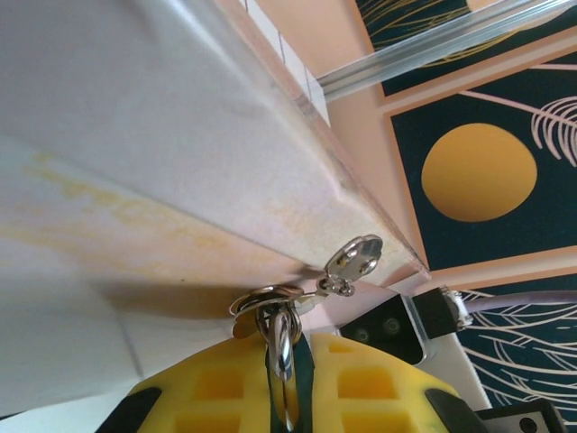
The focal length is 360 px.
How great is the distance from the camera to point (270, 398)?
0.06 meters

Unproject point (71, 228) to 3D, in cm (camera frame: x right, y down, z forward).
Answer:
(-3.2, 0.2, 5.3)

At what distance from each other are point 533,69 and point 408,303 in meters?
0.63

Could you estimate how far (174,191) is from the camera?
0.173 feet

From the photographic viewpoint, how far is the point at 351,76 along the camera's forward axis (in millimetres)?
719

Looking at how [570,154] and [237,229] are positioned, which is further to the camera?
[570,154]

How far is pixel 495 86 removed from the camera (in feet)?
2.06

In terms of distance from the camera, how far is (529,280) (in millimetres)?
576

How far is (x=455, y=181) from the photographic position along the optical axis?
63.9 cm

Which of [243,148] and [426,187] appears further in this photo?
[426,187]

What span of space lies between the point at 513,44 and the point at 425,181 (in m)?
0.28

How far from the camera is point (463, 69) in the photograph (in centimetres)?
65.3

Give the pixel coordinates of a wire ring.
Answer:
(261, 302)

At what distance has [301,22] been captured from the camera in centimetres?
57.2

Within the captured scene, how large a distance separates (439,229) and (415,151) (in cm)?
15.5

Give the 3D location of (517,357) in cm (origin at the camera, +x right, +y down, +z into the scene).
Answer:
(37.3, 22.5, 57.1)

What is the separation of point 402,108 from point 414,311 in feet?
1.95

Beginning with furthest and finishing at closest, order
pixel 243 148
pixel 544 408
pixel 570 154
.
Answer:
1. pixel 570 154
2. pixel 544 408
3. pixel 243 148
